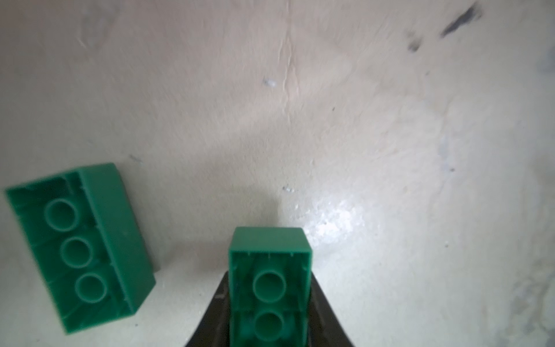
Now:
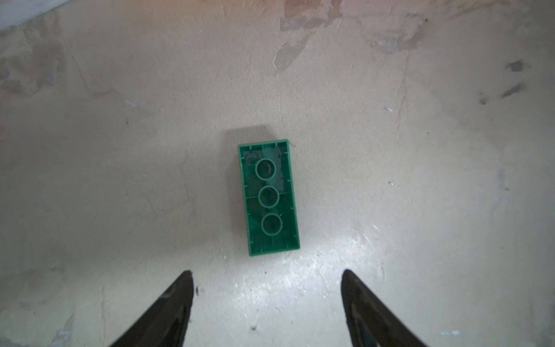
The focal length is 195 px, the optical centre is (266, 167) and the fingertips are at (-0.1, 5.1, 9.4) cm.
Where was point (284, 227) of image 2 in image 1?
[111, 289]
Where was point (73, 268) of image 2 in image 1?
out of view
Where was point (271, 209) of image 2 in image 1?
[86, 269]
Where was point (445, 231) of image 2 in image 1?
[368, 238]
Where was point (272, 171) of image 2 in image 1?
[73, 216]
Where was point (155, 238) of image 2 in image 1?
out of view
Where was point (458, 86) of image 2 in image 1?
[374, 26]
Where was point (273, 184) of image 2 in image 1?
[80, 234]
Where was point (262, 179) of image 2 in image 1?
[59, 230]
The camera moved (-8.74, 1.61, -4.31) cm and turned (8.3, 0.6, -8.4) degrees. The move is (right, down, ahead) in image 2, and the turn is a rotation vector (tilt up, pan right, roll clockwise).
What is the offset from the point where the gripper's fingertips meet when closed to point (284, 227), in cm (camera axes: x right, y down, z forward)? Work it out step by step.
Match in image 1: (111, 289)
Lens distortion: small
With the camera's turn undone = (111, 289) rotated by (-8.3, -0.6, 8.4) degrees = (71, 306)
Parallax in x = 71 - 284 = -213 px
Pixels from centre = 71 - 266 = -195 px
Depth = (focal length × move right - pixels from centre × move ahead) / parallax = (195 × (-8.74) - (-195) × (-4.31)) / (-213) = (-1704.3 - 840.45) / (-213) = -2544.75 / (-213) = 11.9 cm
Right of the camera ≈ 1.1 cm
Down from the camera ≈ 3.4 cm
From the fingertips = (right, down, depth) - fingertips = (1.1, 3.4, 11.9) - (-0.1, 5.1, 9.4) = (1.2, -1.7, 2.5) cm
Is that point where the fingertips would close? no
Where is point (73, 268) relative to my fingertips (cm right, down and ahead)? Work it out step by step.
Match in image 1: out of view, so can't triangulate
Depth by eye ≈ 13.4 cm
Right of the camera ≈ -13.3 cm
Down from the camera ≈ 6.6 cm
From the fingertips = (right, down, depth) - fingertips = (-13.3, 6.6, 13.4) - (-0.1, 5.1, 9.4) = (-13.2, 1.5, 4.0) cm
Is that point where the fingertips would close? no
